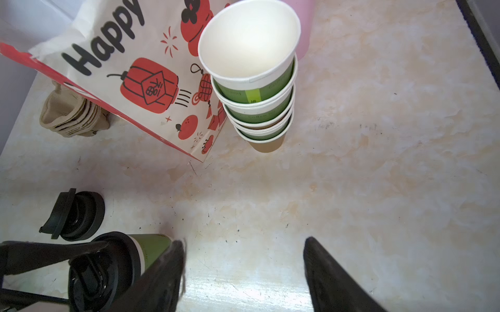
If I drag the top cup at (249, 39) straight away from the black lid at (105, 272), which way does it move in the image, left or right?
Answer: Right.
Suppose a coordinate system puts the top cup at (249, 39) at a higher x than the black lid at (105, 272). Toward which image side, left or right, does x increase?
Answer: Right.
